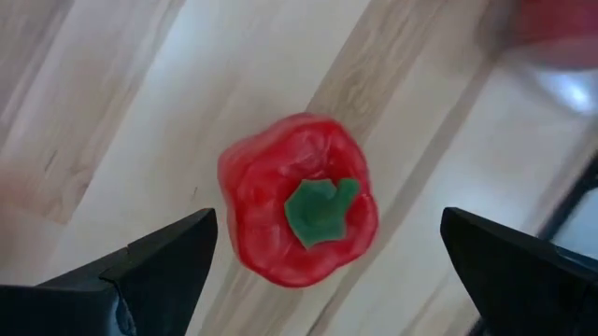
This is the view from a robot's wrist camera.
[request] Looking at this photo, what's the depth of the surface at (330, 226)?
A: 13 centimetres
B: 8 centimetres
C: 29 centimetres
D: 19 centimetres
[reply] A
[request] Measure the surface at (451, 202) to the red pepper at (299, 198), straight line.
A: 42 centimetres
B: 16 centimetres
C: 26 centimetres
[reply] B
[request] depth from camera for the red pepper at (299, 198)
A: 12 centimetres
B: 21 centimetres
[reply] A
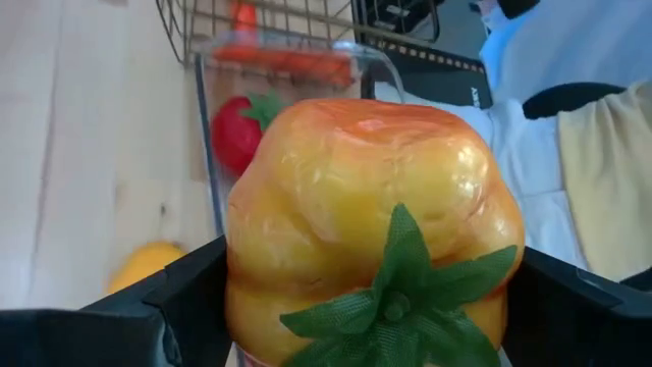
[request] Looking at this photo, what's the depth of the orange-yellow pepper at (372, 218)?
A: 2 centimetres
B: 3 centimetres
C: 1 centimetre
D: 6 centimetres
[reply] D
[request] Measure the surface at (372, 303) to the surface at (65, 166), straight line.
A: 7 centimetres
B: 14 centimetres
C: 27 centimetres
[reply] C
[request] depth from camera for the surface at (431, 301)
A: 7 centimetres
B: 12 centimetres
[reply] A
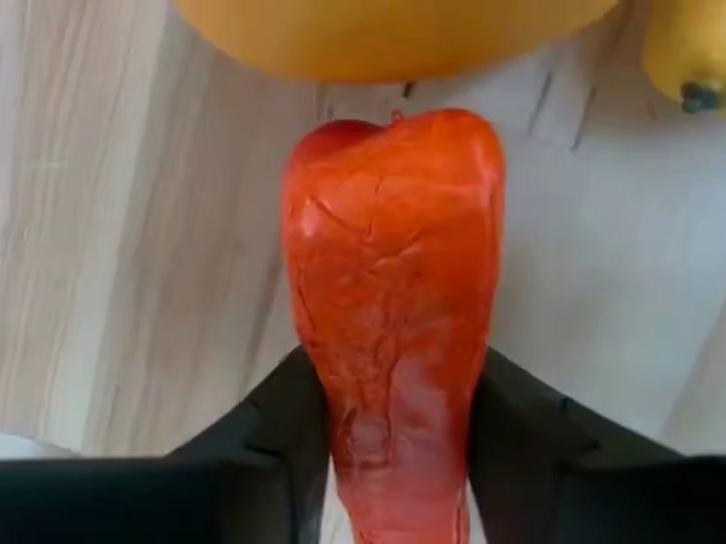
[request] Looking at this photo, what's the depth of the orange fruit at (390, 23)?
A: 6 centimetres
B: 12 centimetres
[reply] A
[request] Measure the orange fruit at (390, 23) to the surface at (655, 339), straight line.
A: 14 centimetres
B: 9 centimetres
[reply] B
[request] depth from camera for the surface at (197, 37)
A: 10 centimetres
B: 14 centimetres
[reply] A
